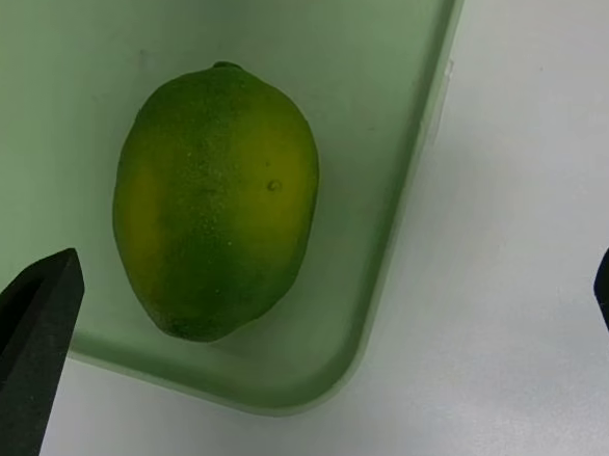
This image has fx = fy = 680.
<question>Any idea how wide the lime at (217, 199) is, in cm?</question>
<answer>Somewhere near 5.8 cm.</answer>
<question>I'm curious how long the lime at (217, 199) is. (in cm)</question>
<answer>Roughly 8.2 cm at its longest.</answer>
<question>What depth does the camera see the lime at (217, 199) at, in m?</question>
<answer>The camera is 0.185 m from the lime at (217, 199).</answer>
